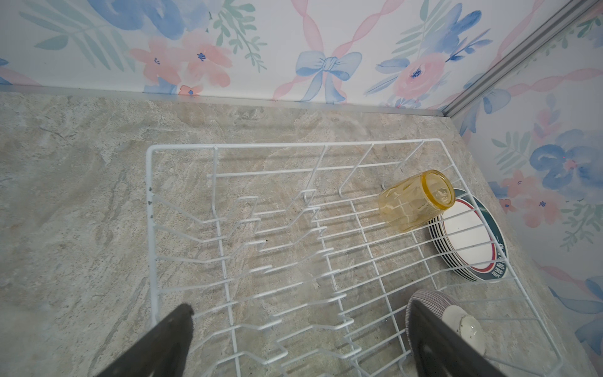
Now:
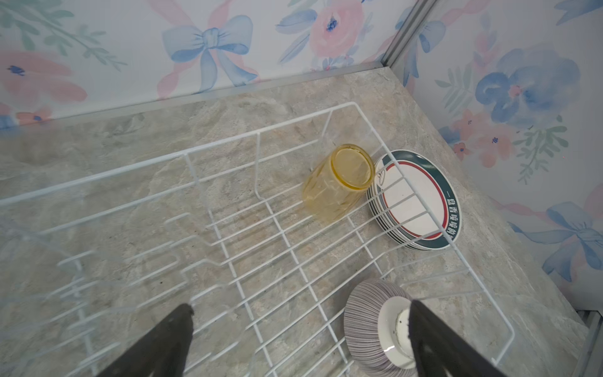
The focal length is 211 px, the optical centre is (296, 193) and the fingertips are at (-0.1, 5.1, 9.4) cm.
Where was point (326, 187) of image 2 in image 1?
[407, 201]
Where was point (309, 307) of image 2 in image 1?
[374, 297]
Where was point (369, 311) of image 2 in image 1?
[433, 310]
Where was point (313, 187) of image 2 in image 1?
[393, 199]
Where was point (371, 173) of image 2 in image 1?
[451, 199]
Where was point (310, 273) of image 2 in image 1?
[378, 269]
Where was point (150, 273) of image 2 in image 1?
[260, 231]
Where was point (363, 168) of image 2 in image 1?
[442, 193]
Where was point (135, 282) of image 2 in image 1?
[249, 234]
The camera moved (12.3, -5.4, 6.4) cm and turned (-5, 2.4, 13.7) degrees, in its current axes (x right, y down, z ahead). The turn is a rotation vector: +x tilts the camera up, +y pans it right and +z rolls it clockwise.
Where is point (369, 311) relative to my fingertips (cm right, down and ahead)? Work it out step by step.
Same point in image 1: (433, 310)
Lens distortion: small
Without the rotation = (433, 310) rotated by (5, -2.4, -13.7) degrees = (436, 252)
Parallax in x = 436 − 369 = 67 px
Pixels from centre = 436 − 296 = 140 px
Depth = (focal length × move right − pixels from centre × move ahead) / parallax = (211 × 12.3 − 140 × 6.4) / 67 = (2595.3 − 896) / 67 = 1699.3 / 67 = 25.4 cm
Right of the camera ≈ 8.8 cm
Down from the camera ≈ 13.3 cm
From the fingertips = (right, down, depth) − fingertips = (8.8, 13.3, 25.4) − (-0.1, 5.1, 9.4) = (8.9, 8.2, 16.0) cm
Between the fingers? no
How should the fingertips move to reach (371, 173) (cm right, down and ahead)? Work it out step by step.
Same point in image 1: (451, 199)
Lens distortion: small
Without the rotation = (451, 199) rotated by (5, -2.4, -13.7) degrees = (434, 146)
Parallax in x = 434 − 371 = 63 px
Pixels from centre = 434 − 296 = 138 px
Depth = (focal length × move right − pixels from centre × move ahead) / parallax = (211 × 12.3 − 138 × 6.4) / 63 = (2595.3 − 883.2) / 63 = 1712.1 / 63 = 27.2 cm
Right of the camera ≈ 9.7 cm
Down from the camera ≈ -2.4 cm
From the fingertips = (right, down, depth) − fingertips = (9.7, -2.4, 27.2) − (-0.1, 5.1, 9.4) = (9.8, -7.5, 17.8) cm
Between the fingers? no
